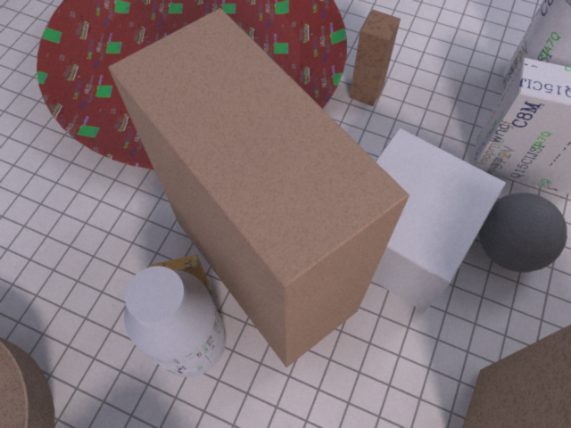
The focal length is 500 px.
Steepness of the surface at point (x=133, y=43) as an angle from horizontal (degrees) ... 0 deg
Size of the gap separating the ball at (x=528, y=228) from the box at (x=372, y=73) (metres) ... 0.135 m
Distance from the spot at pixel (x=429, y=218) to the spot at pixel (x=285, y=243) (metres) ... 0.158 m
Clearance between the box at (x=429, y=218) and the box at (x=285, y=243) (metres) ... 0.012 m
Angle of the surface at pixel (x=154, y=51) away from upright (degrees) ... 90 deg
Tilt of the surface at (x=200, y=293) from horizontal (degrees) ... 60 deg
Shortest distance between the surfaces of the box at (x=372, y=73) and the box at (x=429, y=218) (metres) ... 0.069 m
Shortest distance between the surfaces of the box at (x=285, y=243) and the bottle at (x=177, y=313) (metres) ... 0.017 m
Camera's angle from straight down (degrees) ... 27 deg
